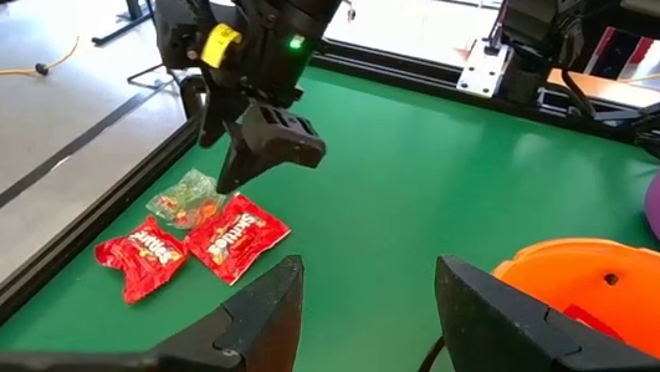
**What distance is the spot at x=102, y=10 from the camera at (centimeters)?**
283.9 cm

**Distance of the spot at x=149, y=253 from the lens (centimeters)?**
36.3 cm

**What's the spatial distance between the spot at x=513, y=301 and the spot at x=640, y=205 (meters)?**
0.484 m

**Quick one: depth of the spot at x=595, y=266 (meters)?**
0.249 m

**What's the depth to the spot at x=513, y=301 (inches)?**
3.0 in

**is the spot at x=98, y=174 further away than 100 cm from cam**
yes

